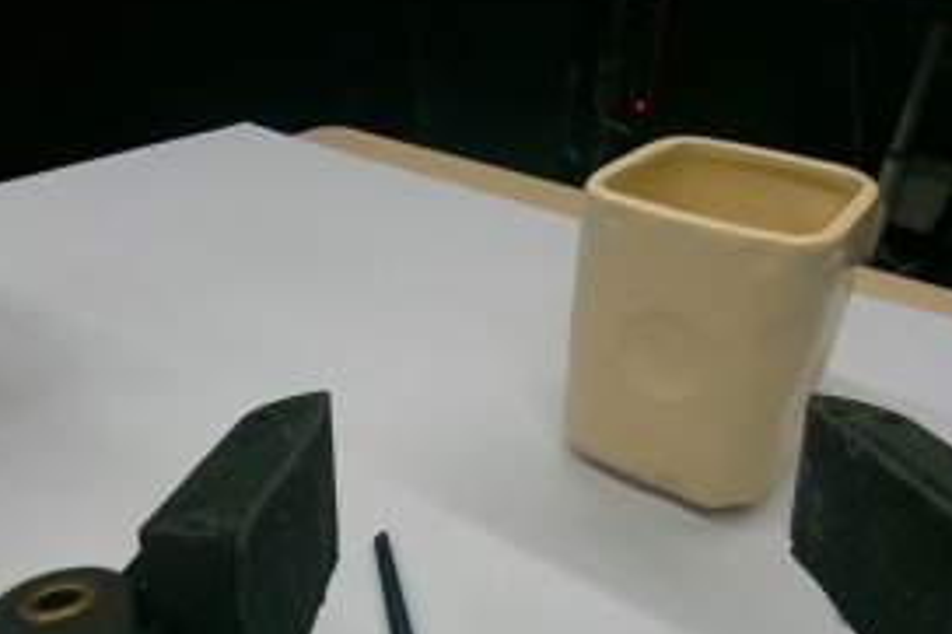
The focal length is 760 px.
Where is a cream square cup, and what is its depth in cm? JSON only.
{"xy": [740, 239], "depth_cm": 21.9}
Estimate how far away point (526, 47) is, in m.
1.575
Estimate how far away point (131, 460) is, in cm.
29.7
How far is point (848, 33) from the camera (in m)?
1.633
